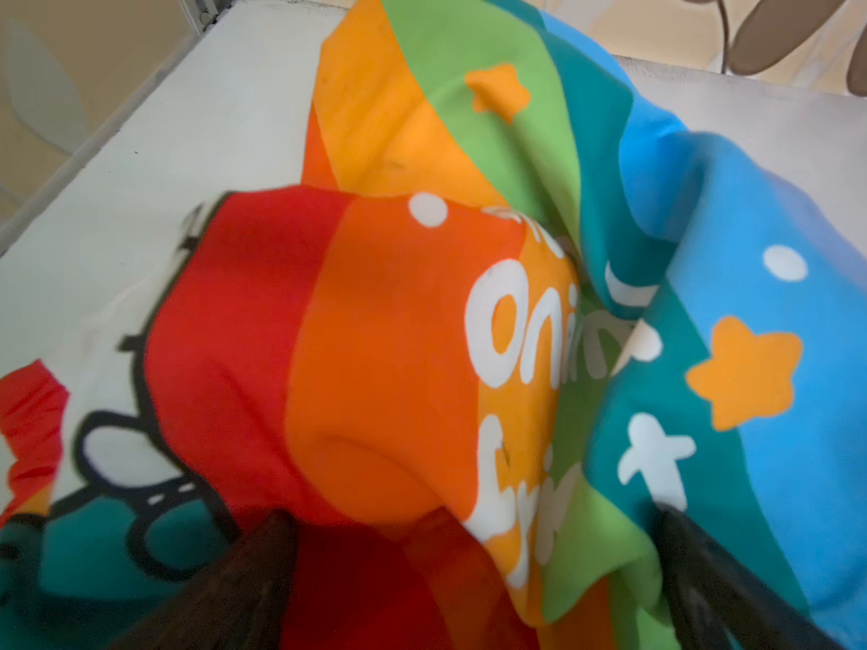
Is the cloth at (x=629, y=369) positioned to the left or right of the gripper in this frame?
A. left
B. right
B
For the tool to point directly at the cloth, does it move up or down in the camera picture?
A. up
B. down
A
